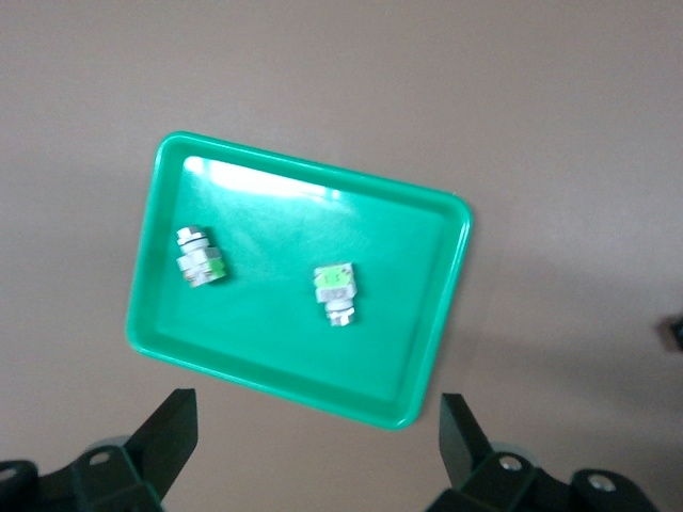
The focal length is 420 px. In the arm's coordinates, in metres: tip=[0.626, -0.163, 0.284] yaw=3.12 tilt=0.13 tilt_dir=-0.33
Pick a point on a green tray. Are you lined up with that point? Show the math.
Green tray: pixel (283, 216)
Going straight down, the gripper lands at: (368, 304)
Error right in the image ≈ -0.091 m
Error up in the image ≈ 0.098 m
Image right, in the arm's axes = (cos(yaw), sin(yaw)) = (cos(3.12), sin(3.12)) = (-1.000, 0.022)
Image up, in the arm's axes = (-sin(yaw), cos(yaw)) = (-0.022, -1.000)
Move = error right × image right + error up × image up = -0.091 × (-1.000, 0.022) + 0.098 × (-0.022, -1.000) = (0.089, -0.100) m
New position = tip + move = (0.626, -0.163) + (0.089, -0.100) = (0.715, -0.263) m
Length of the move = √(0.089² + (-0.100)²) = 0.134 m
Lined up (within 0.02 m)? 0.134 ≥ 0.02, so no
